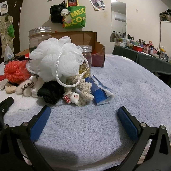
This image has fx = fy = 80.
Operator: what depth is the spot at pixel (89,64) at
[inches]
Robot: Approximately 6.9 inches.
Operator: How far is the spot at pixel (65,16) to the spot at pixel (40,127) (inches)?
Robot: Approximately 50.3 inches.
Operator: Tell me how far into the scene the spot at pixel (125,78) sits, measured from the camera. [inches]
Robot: Approximately 7.9 inches.
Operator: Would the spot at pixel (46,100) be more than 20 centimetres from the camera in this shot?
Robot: No.
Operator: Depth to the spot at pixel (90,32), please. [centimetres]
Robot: Approximately 40.7 centimetres.
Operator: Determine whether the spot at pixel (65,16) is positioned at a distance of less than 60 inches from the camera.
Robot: Yes.
